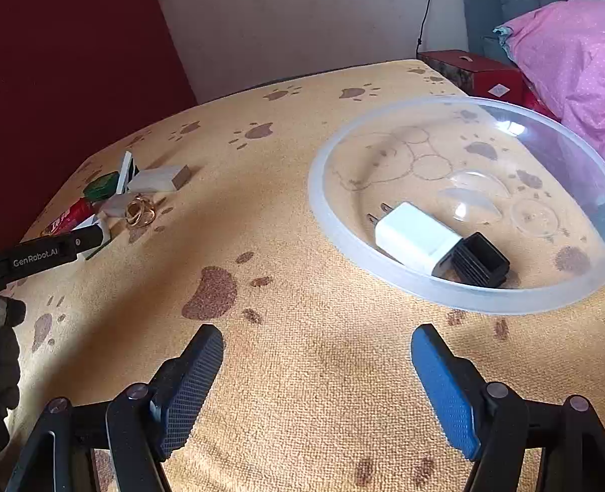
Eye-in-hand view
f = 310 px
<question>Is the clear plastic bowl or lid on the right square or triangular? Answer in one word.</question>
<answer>Round</answer>
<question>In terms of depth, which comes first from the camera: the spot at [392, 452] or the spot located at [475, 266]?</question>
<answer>the spot at [392, 452]</answer>
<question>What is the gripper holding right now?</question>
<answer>Nothing, its jaws are empty</answer>
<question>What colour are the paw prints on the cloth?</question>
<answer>Brown</answer>
